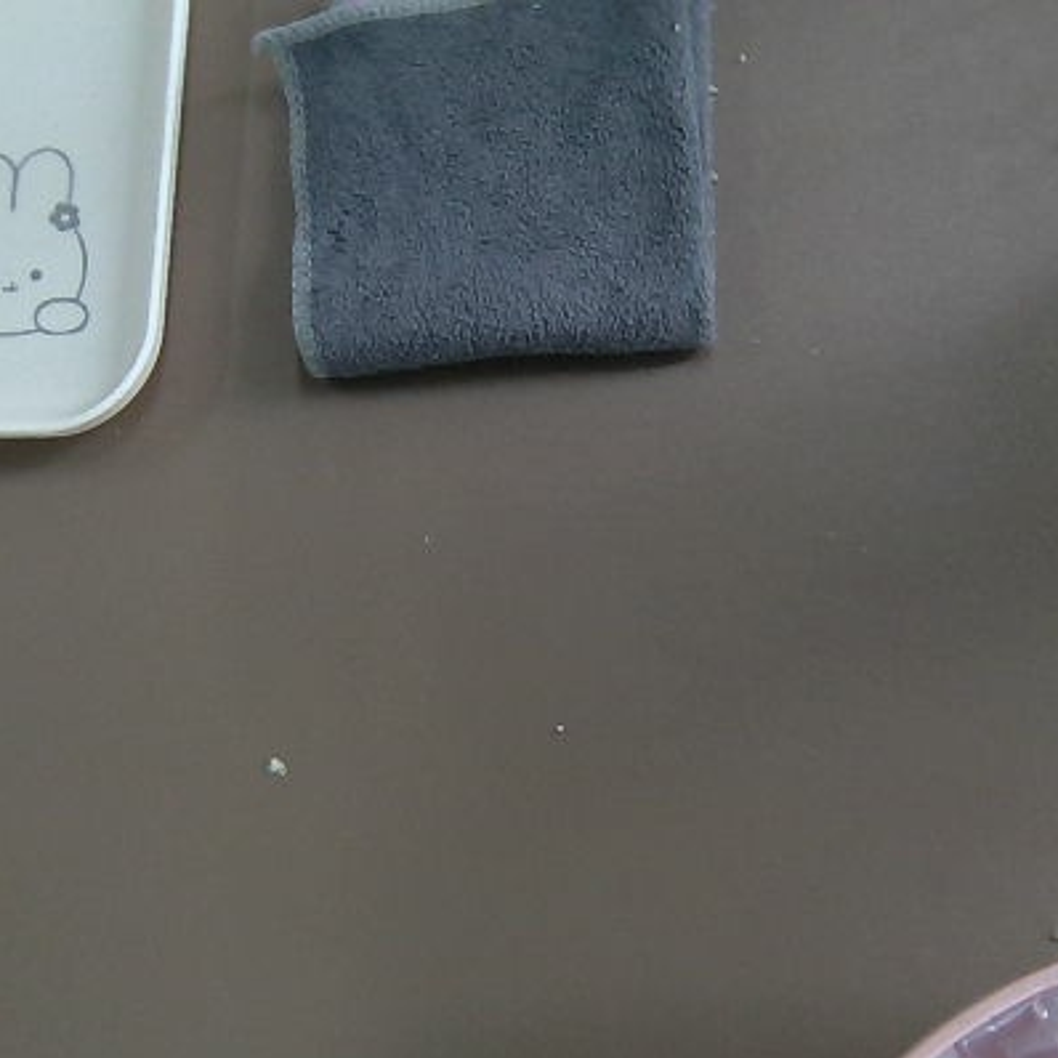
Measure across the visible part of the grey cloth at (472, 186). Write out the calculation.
True size ≈ 12.5 cm
Edges: (296, 189), (711, 182)
Size in the image = sqrt((711 - 296)^2 + (189 - 182)^2) = 415 px
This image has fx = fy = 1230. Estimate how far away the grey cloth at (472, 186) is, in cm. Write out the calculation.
Distance = focal length * true size / size in the image = 1230 * 12.5 / 415 = 37.0 cm
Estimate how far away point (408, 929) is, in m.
0.346
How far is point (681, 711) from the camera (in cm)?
34.3
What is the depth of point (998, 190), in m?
0.349
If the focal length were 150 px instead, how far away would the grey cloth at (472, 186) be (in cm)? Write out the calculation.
Distance = focal length * true size / size in the image = 150 * 12.5 / 415 = 4.5 cm
